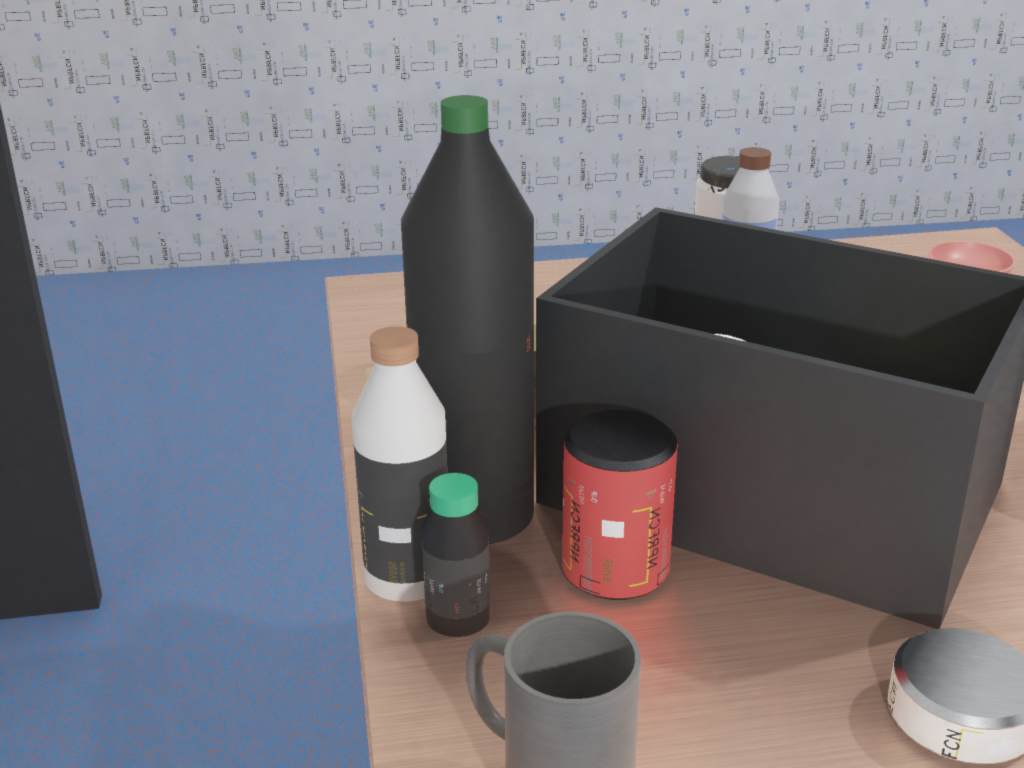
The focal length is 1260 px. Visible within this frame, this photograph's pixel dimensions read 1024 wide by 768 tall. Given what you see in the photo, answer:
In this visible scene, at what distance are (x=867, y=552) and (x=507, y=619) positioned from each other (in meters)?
0.239

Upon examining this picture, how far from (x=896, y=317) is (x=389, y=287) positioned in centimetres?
54.6

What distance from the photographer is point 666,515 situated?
829mm

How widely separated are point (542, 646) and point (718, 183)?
2.361ft

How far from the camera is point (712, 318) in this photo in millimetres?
1029

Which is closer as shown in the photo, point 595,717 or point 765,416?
point 595,717

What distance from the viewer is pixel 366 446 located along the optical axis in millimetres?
798

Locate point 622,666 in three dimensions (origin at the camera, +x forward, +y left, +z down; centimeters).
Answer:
(67.2, -5.9, 15.1)

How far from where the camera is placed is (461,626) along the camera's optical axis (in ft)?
2.666

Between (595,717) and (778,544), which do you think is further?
(778,544)

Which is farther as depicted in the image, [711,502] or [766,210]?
[766,210]

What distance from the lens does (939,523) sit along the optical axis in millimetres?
786

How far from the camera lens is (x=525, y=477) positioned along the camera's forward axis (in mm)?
901

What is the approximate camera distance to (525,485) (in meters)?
0.904

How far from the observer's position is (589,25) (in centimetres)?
313.2

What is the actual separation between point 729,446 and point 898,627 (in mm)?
160

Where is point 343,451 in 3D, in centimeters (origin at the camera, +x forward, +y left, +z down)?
(101.8, 13.6, 5.5)

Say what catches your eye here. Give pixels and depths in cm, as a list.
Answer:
- mug [566,672]: 69.5 cm
